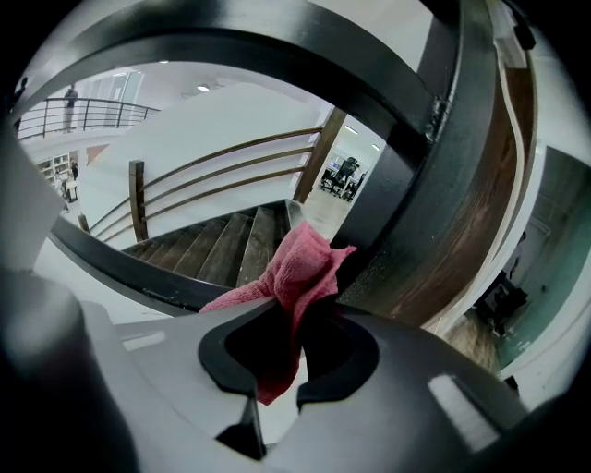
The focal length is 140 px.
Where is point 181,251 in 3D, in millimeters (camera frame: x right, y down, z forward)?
(-903, 165, 914)

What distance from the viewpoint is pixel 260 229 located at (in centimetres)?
95.0

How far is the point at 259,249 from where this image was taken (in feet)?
2.53

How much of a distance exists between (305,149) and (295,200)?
19.18 inches

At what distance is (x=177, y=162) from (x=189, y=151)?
17.7cm

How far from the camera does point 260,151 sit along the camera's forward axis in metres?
1.12

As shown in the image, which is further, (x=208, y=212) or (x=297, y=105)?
(x=208, y=212)

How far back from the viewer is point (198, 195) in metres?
1.21

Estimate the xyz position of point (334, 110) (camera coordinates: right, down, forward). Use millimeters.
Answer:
(335, -1028, 939)

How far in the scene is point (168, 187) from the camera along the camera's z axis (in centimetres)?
112.3

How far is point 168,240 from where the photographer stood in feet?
3.65

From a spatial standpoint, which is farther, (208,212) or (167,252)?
(208,212)

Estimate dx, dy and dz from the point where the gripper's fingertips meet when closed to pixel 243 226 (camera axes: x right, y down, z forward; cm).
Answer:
(-43.4, -8.9, 102.5)

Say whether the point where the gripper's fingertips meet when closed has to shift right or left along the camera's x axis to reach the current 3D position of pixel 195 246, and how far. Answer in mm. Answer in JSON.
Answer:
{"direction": "left", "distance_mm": 737}

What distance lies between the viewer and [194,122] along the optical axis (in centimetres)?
90.7

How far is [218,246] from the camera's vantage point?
0.84m

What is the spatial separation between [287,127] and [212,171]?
2.615 ft

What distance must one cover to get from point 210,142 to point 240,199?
60.8cm

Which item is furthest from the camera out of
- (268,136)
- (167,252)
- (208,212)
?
(208,212)

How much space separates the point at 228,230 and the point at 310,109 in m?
1.27

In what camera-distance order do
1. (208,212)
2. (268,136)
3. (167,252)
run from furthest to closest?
(208,212), (268,136), (167,252)

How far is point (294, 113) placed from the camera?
1008 millimetres

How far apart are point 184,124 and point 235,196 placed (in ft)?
2.92

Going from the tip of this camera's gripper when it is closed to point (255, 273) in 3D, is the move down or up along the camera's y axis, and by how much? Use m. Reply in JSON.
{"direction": "down", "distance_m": 0.145}

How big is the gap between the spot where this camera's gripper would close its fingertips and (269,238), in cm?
80.3

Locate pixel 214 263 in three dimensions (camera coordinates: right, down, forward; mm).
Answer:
(-458, 186, 712)

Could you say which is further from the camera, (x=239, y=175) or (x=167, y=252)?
(x=239, y=175)
